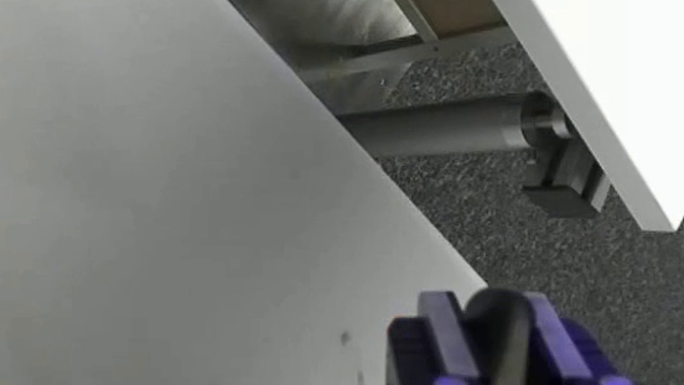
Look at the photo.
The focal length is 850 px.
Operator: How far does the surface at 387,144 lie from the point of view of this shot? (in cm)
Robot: About 68.8 cm
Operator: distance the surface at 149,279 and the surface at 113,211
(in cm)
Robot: About 1.5 cm
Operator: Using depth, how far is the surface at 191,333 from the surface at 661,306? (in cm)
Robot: About 189.9 cm
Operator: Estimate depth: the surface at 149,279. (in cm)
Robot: About 16.6 cm
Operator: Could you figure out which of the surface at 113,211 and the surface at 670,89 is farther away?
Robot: The surface at 670,89
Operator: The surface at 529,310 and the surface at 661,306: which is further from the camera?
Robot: The surface at 661,306
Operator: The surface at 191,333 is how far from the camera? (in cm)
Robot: About 17.1 cm
